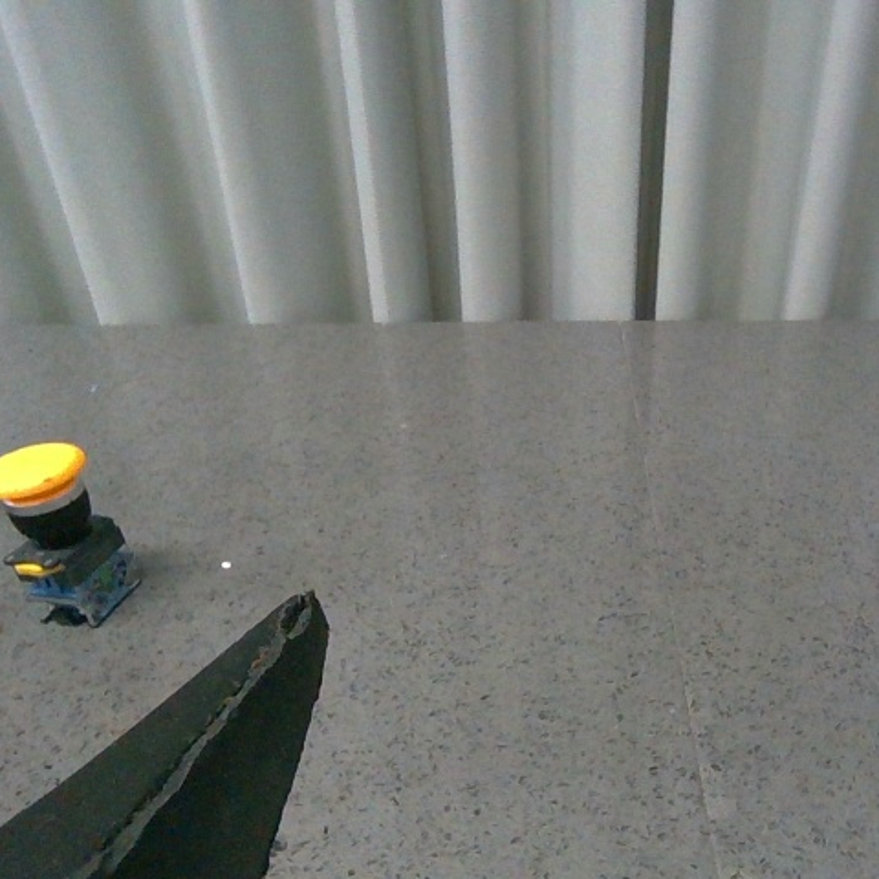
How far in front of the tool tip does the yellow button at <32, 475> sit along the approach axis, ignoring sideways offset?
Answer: 17.5 cm.
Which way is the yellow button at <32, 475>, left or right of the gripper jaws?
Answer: Left.
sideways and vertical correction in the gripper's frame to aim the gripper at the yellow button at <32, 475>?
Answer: 21.7 cm left; 8.9 cm down.
